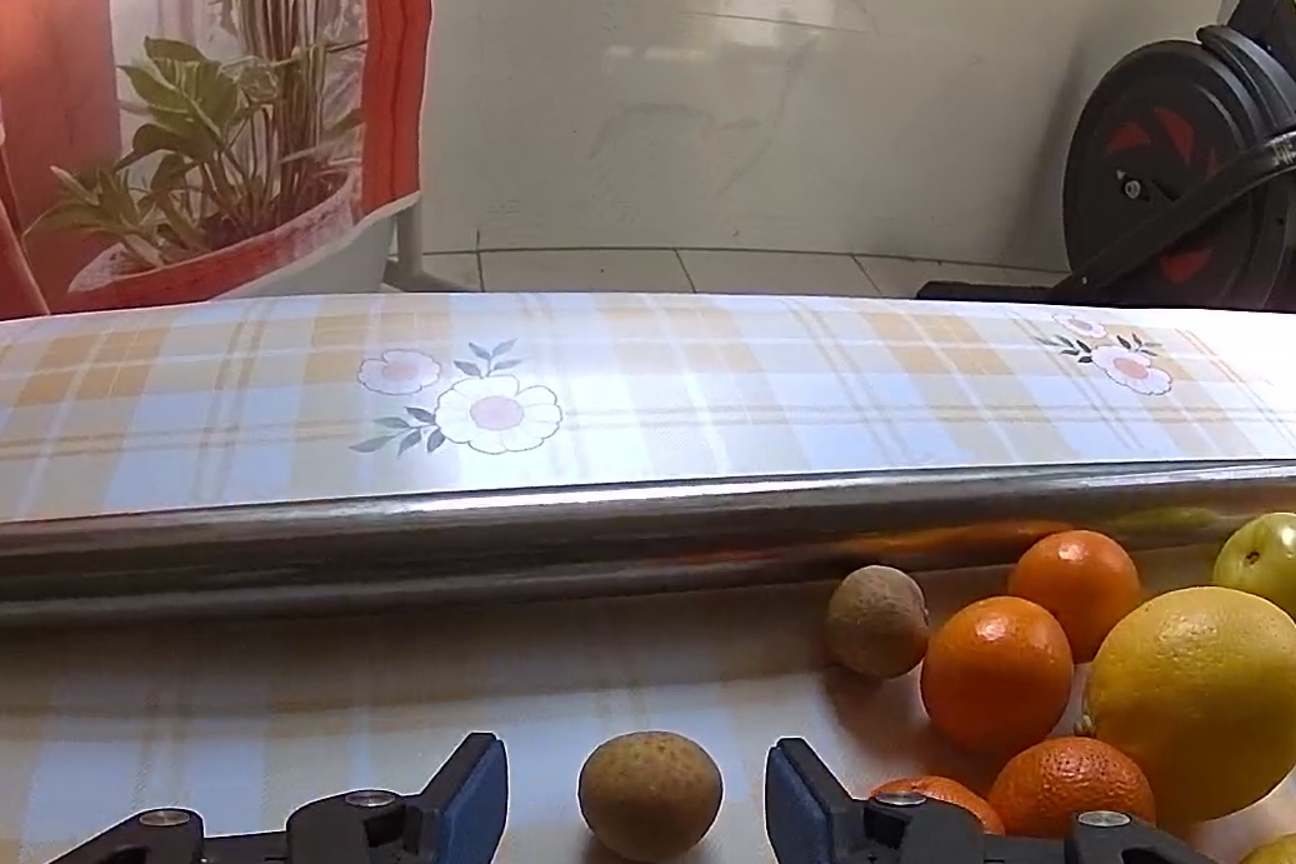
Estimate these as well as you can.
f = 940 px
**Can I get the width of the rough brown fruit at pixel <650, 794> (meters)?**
It's about 0.027 meters across.

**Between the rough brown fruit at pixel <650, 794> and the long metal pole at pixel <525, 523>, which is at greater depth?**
The long metal pole lies farther out.

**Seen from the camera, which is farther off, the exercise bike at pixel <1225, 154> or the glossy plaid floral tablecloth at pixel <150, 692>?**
Looks like the exercise bike.

